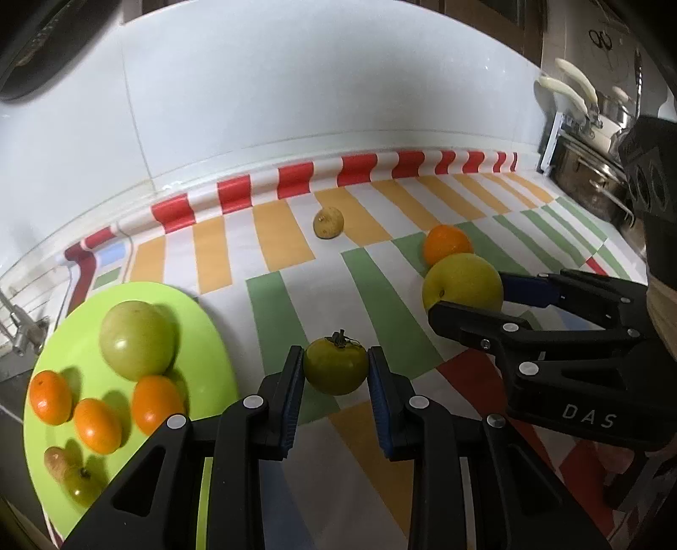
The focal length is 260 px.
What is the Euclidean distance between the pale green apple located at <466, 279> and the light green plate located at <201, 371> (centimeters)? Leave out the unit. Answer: 15.4
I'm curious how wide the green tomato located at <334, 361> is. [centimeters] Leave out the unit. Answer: 2.8
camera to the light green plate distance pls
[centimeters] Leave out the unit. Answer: 12.4
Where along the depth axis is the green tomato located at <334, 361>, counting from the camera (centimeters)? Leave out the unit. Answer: 10.5
